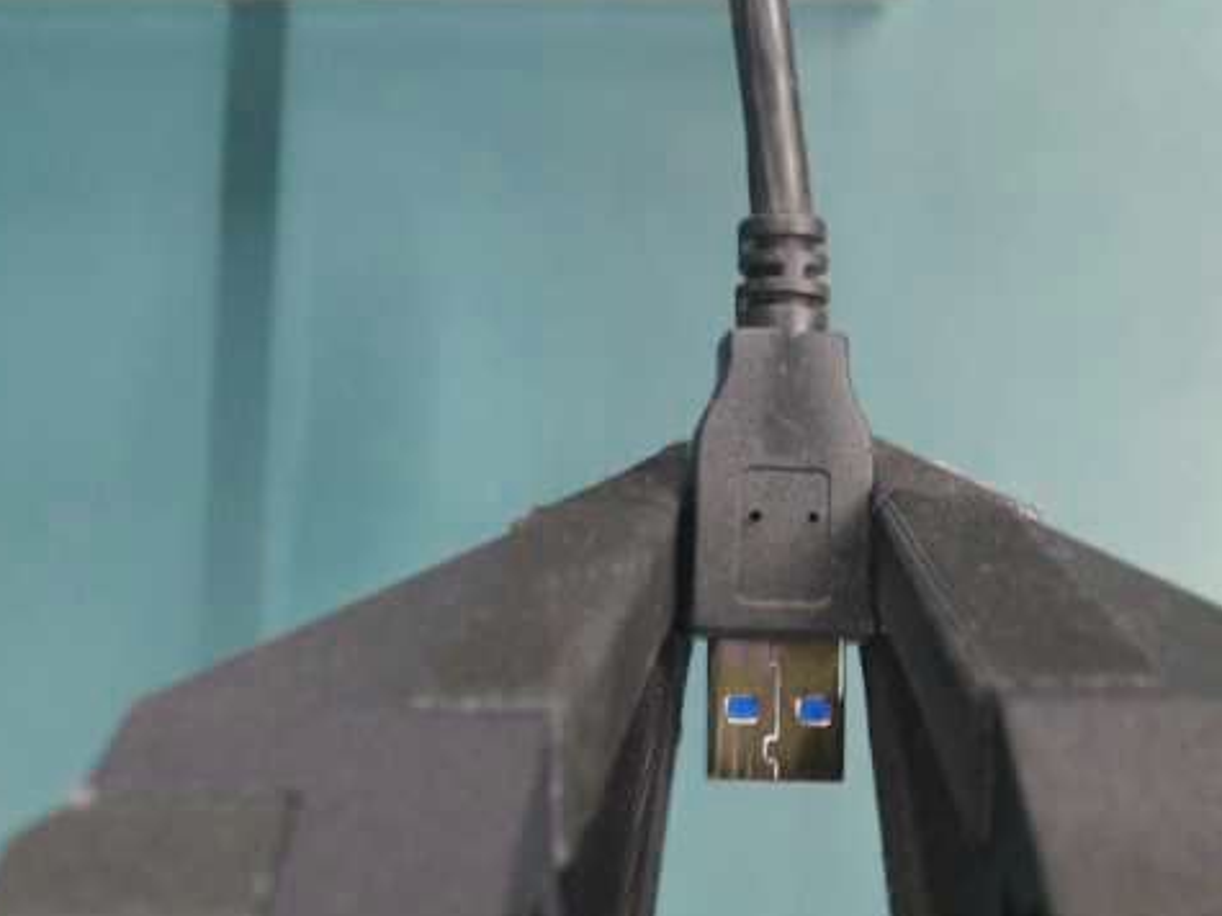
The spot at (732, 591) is 10 cm above the table.
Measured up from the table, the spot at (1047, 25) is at 0 cm.
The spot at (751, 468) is 10 cm above the table.
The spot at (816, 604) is 10 cm above the table.
